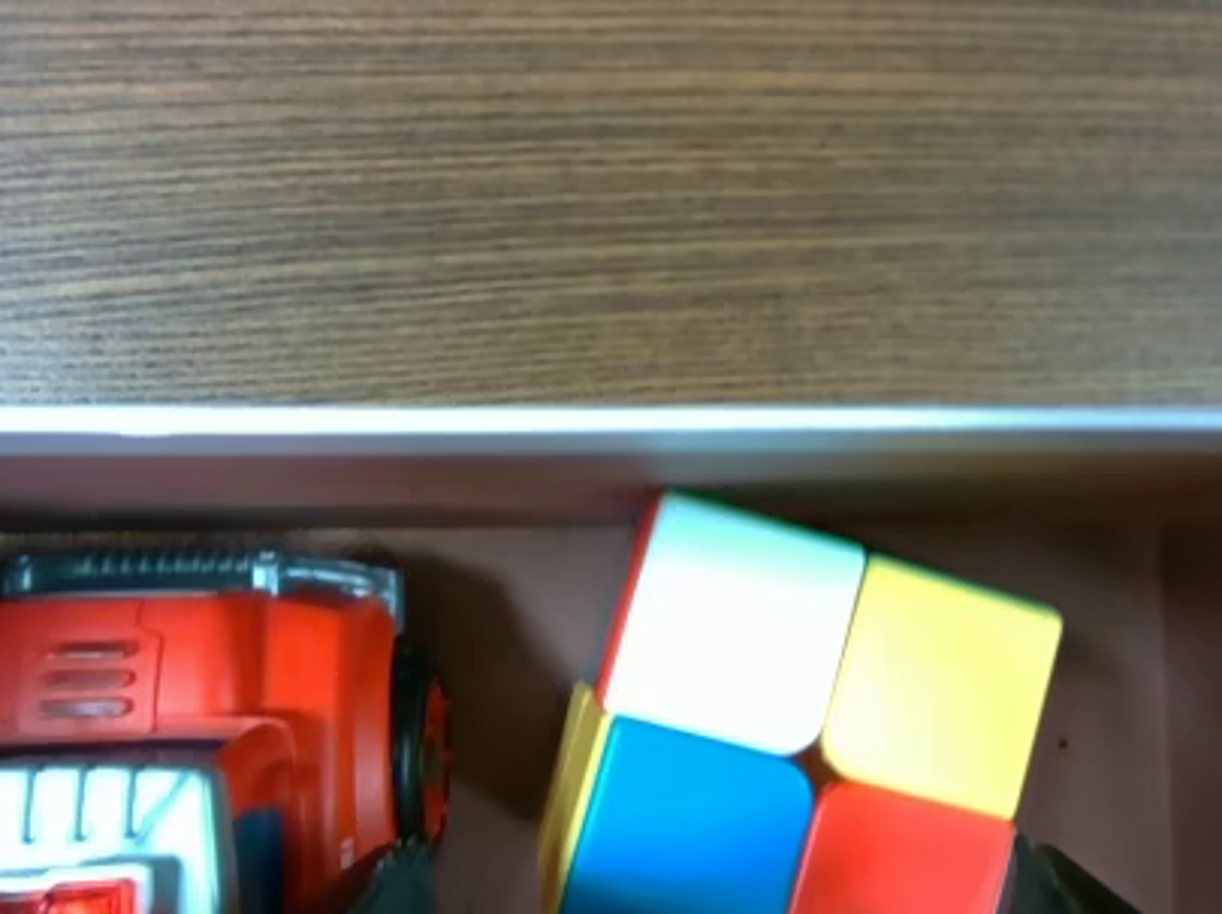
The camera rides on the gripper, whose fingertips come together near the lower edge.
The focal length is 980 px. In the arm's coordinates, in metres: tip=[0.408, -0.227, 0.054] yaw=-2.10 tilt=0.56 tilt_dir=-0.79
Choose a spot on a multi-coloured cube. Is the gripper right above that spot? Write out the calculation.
Multi-coloured cube: pixel (807, 653)
Where the gripper would land: (702, 867)
Gap right in the picture ≈ 0.011 m
Gap up in the picture ≈ 0.023 m
Picture right, in the arm's axes = (cos(yaw), sin(yaw)) = (cos(-2.10), sin(-2.10)) = (-0.505, -0.863)
Picture up, in the arm's axes = (-sin(yaw), cos(yaw)) = (0.863, -0.505)
Move = gap right × picture right + gap up × picture up = 0.011 × (-0.505, -0.863) + 0.023 × (0.863, -0.505) = (0.014, -0.021) m
Goal = tip + move = (0.408, -0.227) + (0.014, -0.021) = (0.422, -0.248) m
Distance to move = √(0.014² + (-0.021)²) = 0.025 m
Lined up (within 0.02 m)? 0.025 ≥ 0.02, so no
